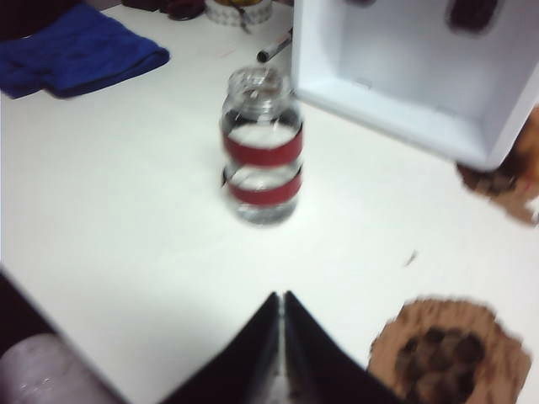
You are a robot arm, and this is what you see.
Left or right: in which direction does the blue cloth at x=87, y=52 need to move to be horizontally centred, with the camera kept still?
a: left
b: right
b
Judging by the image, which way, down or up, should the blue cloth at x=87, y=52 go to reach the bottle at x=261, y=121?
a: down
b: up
a
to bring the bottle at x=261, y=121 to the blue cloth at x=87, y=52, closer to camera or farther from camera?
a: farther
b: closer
a
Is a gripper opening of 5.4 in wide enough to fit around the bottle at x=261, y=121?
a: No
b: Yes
b
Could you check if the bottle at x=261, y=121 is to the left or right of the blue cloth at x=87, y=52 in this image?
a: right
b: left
a
